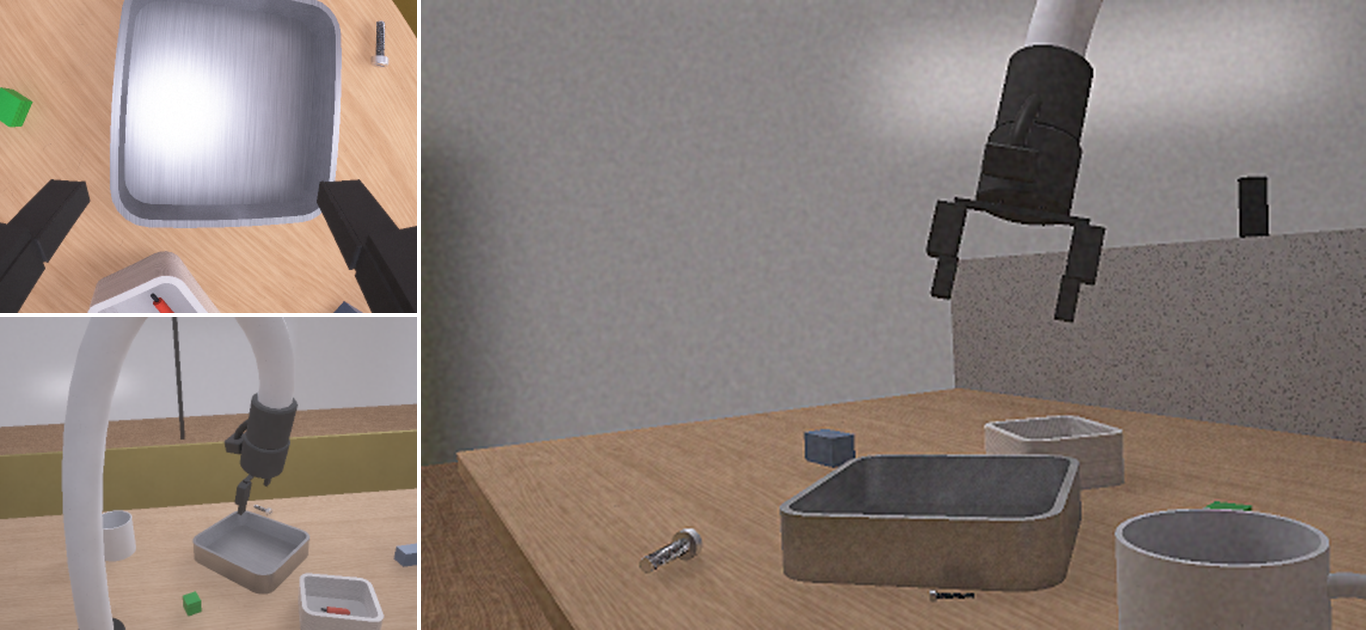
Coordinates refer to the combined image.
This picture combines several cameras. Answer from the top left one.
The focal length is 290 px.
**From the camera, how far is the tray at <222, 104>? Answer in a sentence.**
The estimated depth of the tray at <222, 104> from the camera is 0.275 meters.

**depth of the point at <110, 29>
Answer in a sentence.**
From the look of it, the point at <110, 29> is 0.249 meters from the camera.

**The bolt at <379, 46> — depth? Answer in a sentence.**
The distance between the camera and the bolt at <379, 46> comes out to 0.284 meters.

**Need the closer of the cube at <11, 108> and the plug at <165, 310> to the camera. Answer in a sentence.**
Of the cube at <11, 108> and the plug at <165, 310>, the lower depth value goes to the cube.

